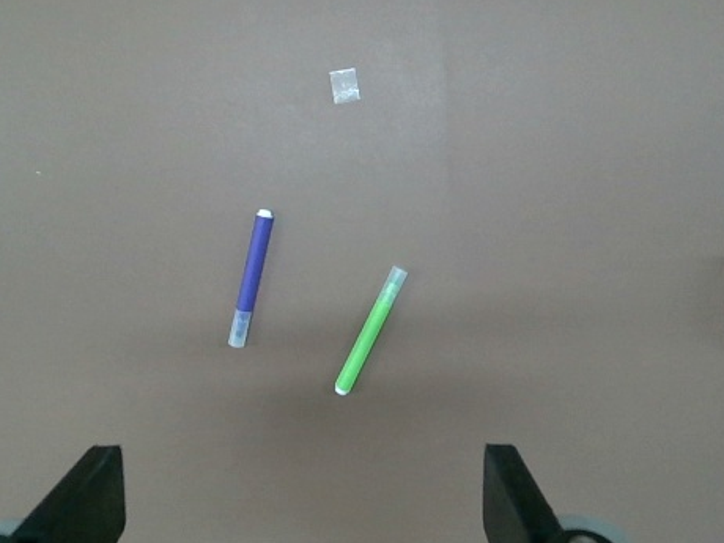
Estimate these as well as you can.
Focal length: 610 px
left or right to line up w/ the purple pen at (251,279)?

left

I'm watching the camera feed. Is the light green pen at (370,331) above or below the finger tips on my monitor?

above

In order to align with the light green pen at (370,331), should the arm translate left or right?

right

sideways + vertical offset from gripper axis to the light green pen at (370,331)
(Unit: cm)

3.5 to the right and 6.8 down

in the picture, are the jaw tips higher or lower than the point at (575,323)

lower

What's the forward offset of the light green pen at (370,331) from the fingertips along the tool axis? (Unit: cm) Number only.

40.0

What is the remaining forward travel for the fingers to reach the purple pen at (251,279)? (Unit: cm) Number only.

40.8

